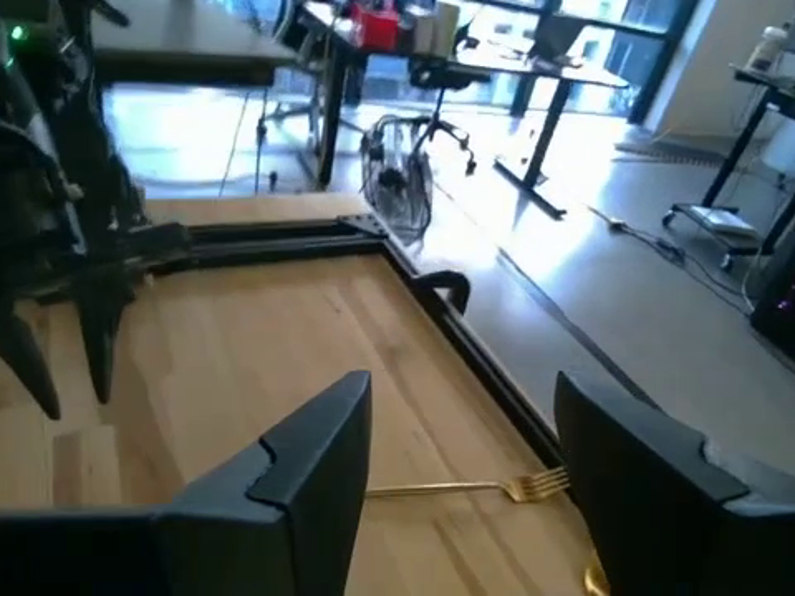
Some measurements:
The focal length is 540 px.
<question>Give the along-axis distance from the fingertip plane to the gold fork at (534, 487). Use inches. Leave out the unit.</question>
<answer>12.5</answer>
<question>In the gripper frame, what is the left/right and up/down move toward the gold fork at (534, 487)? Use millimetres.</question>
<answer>right by 96; down by 288</answer>
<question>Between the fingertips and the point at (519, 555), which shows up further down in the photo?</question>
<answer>the point at (519, 555)</answer>
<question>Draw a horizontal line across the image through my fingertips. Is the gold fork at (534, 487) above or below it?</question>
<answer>below</answer>
